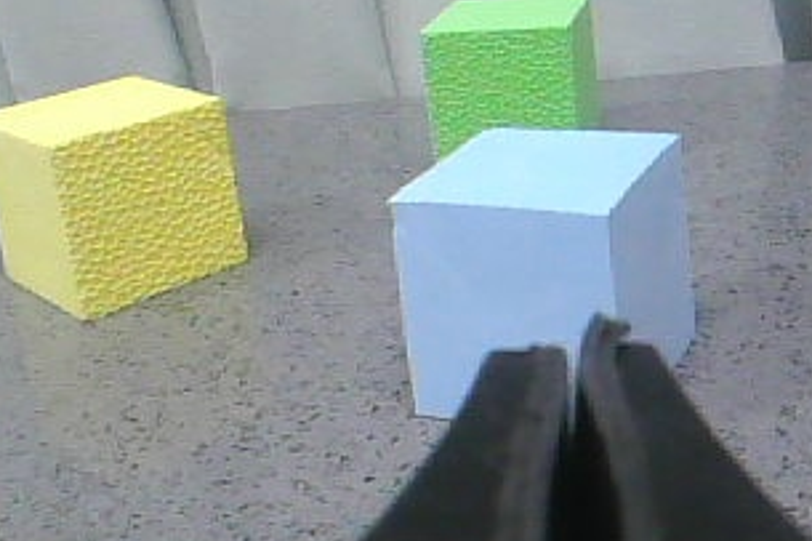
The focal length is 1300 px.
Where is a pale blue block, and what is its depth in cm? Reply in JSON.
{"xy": [541, 227], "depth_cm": 31.3}
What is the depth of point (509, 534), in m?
0.084
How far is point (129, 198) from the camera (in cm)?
42.4
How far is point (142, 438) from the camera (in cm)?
34.6
